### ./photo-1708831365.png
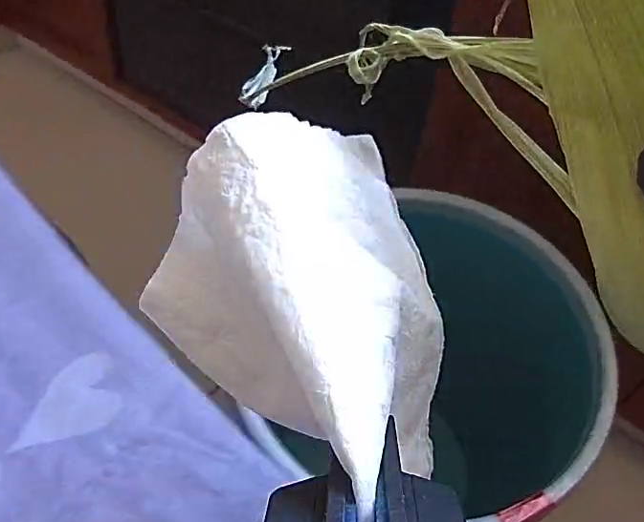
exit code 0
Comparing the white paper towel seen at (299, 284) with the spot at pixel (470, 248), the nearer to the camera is the white paper towel seen at (299, 284).
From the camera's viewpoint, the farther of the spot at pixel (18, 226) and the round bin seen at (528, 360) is the round bin seen at (528, 360).
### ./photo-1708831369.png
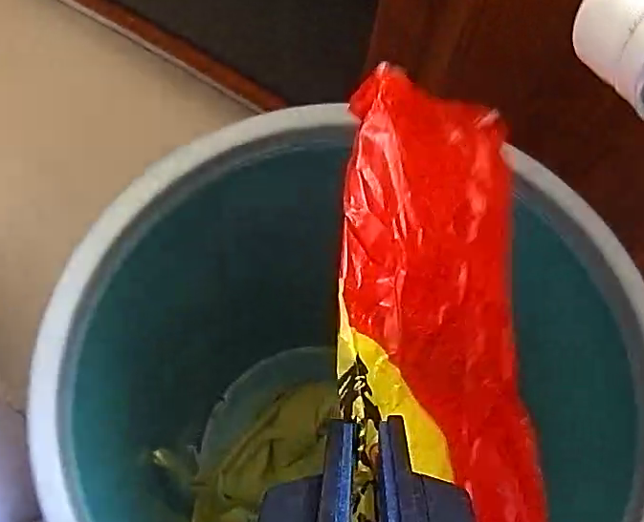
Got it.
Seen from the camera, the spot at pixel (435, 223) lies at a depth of 14.6 centimetres.
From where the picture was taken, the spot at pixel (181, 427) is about 31.9 centimetres away.
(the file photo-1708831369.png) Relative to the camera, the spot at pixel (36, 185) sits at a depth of 68.2 centimetres.
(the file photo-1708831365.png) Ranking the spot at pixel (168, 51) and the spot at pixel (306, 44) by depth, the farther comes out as the spot at pixel (168, 51).
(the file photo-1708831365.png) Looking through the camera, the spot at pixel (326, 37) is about 62.7 centimetres away.
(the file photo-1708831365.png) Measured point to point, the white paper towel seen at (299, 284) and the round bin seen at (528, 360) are 34.7 centimetres apart.
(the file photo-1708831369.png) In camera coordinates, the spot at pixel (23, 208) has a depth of 66.9 centimetres.
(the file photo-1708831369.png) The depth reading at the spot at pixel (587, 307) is 22.9 centimetres.
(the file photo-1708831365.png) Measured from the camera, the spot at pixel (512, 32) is 47.2 centimetres away.
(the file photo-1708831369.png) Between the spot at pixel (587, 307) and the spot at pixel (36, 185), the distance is 66.6 centimetres.
